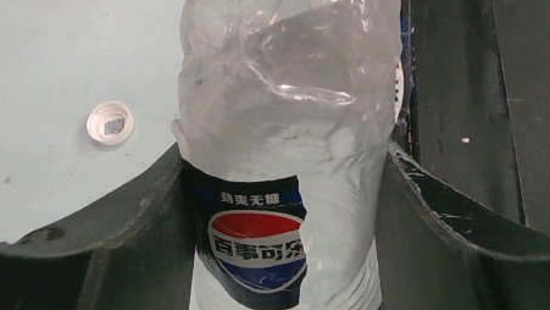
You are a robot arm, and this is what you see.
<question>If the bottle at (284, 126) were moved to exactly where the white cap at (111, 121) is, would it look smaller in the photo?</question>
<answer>yes</answer>
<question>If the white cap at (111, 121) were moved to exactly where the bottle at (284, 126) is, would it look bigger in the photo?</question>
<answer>yes</answer>
